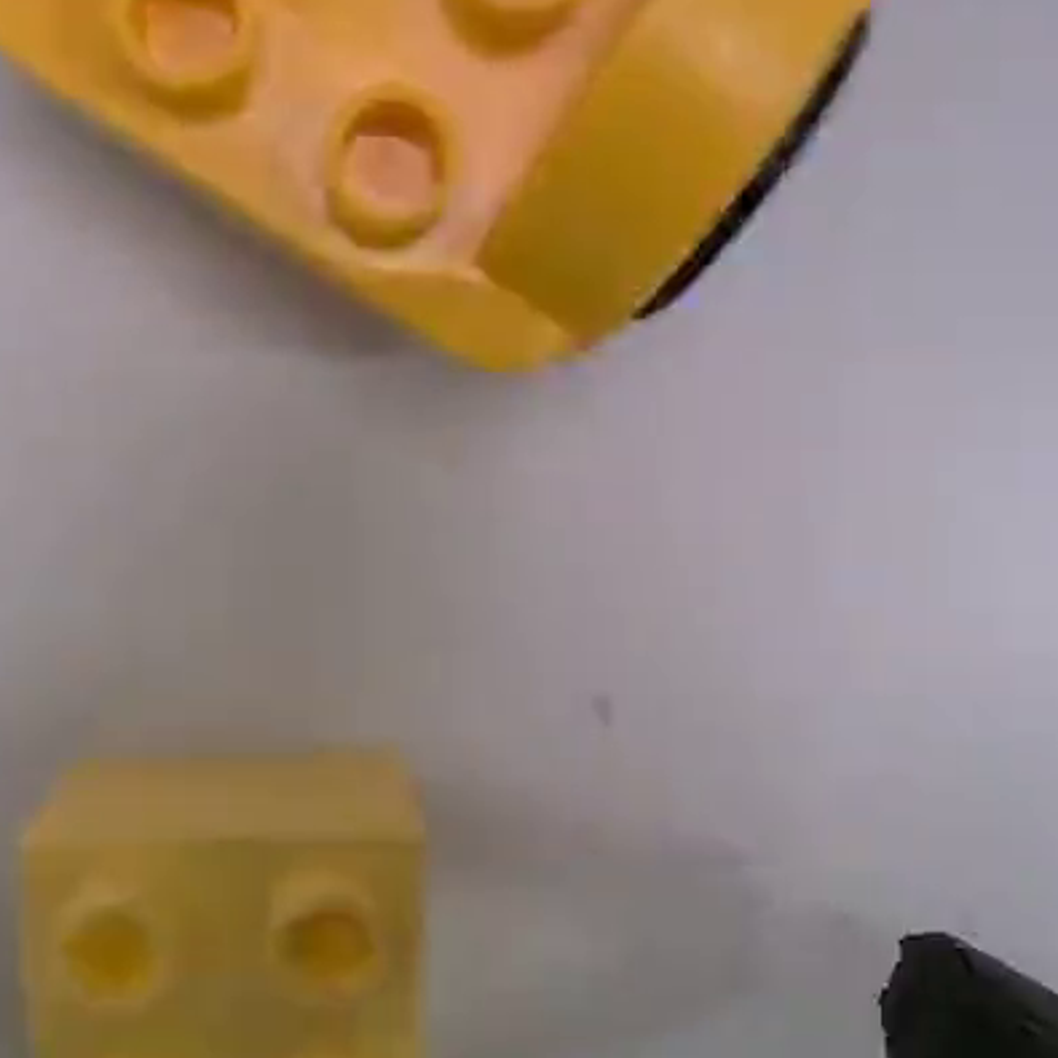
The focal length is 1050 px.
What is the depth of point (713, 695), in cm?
10.4
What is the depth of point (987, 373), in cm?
9.9
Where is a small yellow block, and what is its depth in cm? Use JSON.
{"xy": [223, 909], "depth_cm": 8.2}
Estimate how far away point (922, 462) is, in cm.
10.1
